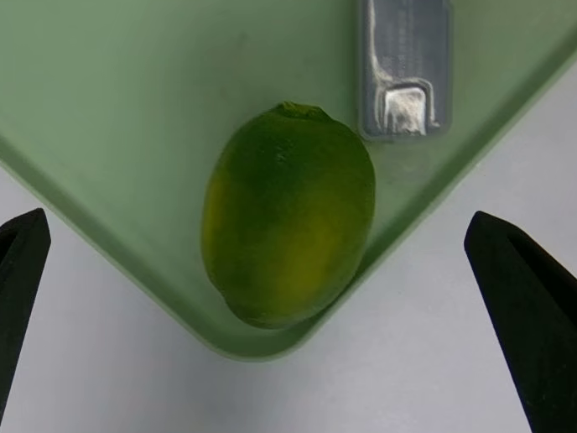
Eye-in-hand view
A grasp on the green fruit requires a jaw opening of about 0.060 m.
The longest measurement of the green fruit is around 0.084 m.
The real-world distance between the green fruit at pixel (291, 188) and the light green tray at pixel (97, 55) is approximately 0.125 m.
